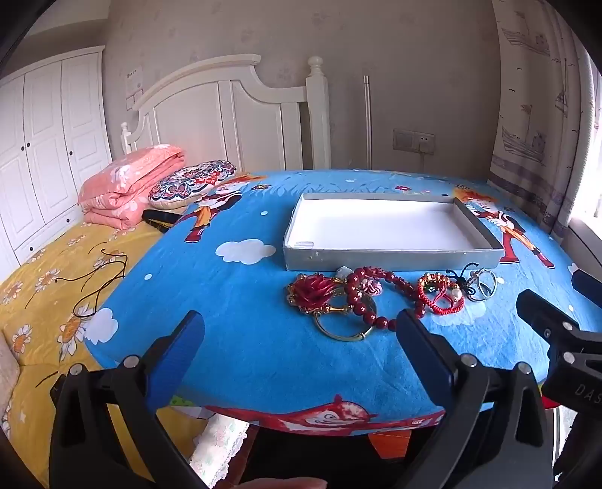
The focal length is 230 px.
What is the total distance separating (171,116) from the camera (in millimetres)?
1035

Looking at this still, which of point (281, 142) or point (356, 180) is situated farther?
point (281, 142)

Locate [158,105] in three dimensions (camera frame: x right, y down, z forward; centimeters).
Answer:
(-85.5, -86.3, 101.4)

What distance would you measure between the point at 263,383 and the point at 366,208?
1.030ft

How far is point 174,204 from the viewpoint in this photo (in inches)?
27.78

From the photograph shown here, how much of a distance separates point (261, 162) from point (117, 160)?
97.2 centimetres

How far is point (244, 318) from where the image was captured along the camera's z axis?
218 millimetres

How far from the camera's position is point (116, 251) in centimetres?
67.5

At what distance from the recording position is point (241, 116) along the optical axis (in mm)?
924

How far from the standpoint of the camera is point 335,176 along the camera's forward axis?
561 mm

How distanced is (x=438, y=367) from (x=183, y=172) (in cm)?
102.0

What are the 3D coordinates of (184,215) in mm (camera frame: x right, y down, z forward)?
(-248, -69, 449)

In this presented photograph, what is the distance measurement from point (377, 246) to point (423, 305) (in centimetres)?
11.5

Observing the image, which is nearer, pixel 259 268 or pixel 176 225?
pixel 259 268

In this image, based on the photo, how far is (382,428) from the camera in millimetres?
126

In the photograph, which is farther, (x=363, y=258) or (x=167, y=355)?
(x=363, y=258)

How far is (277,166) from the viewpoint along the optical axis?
3.310 ft

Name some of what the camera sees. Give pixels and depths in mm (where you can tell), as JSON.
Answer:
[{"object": "dark red bead bracelet", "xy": [361, 301]}, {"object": "patterned cushion", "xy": [192, 182], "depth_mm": 718}, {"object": "yellow sheet", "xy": [56, 285]}, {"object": "pearl", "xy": [456, 293], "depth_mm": 202}, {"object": "black cord", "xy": [98, 290]}, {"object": "gold bangle", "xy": [344, 332]}]
